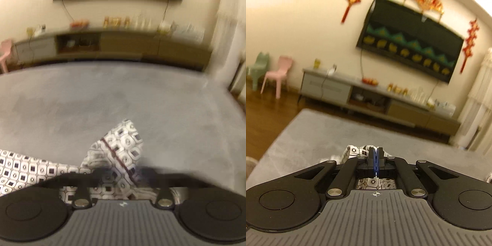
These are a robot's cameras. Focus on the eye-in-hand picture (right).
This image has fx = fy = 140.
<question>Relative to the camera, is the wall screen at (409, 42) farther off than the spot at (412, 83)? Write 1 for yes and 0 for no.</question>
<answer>0</answer>
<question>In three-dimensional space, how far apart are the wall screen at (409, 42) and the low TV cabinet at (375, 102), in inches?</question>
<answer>37.6in.</answer>
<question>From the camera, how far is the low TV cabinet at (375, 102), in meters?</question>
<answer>1.902m.</answer>
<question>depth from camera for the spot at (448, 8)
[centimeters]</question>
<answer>139.1cm.</answer>
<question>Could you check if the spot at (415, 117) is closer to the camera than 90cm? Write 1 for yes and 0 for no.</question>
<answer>0</answer>
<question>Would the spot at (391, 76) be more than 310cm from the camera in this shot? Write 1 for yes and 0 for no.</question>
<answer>0</answer>
